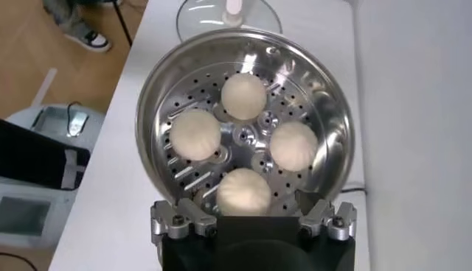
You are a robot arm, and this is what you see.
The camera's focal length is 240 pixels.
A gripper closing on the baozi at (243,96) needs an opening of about seven centimetres.
